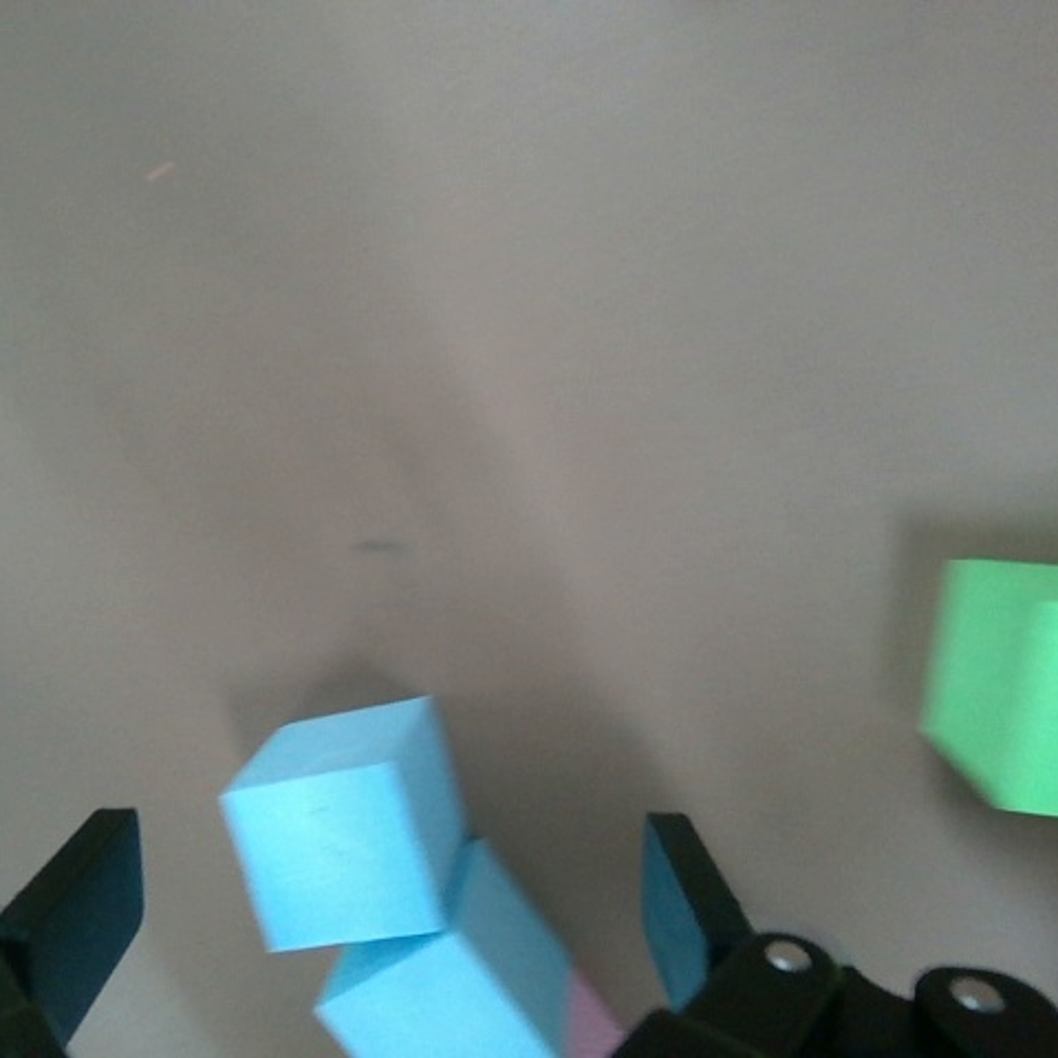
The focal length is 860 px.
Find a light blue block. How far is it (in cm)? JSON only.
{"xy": [342, 814], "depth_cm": 27.4}
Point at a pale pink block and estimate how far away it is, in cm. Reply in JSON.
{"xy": [598, 1023], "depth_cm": 33.8}
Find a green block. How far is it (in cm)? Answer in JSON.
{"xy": [1034, 715], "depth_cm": 23.0}
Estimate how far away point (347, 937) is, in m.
0.280
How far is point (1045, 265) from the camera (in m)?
0.264
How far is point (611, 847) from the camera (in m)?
0.323
